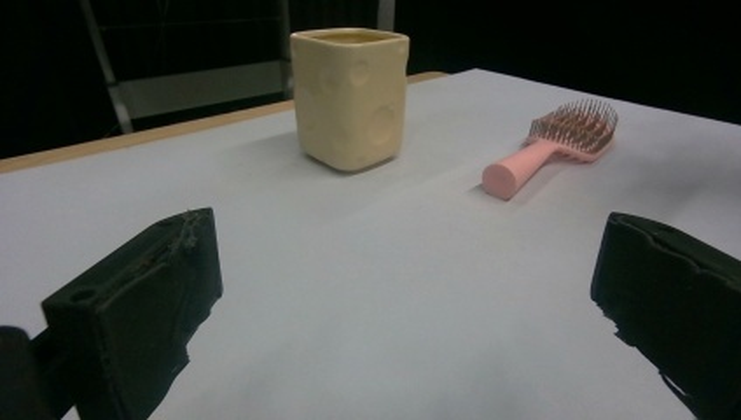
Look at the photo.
Between the pink handle and the cream square cup, which would min() with key set to pixel x return, the pink handle or the cream square cup?
A) the pink handle
B) the cream square cup
Answer:
B
If this photo were flipped top to bottom, which half would the pink hairbrush appear in, left or right?
A) right
B) left
Answer:
A
Someone behind the camera has a finger on the cream square cup. Should I tell them to slide it right or left to reach the pink hairbrush?
A) left
B) right
Answer:
B
Treating the image as a 2D array with row 0 at the bottom, is the cream square cup in a higher-numbered row than the pink handle?
A) yes
B) no
Answer:
A
Should someone behind the camera, looking the same way, grab the pink handle with their right or left hand to avoid reaching across their body?
A) right
B) left
Answer:
A
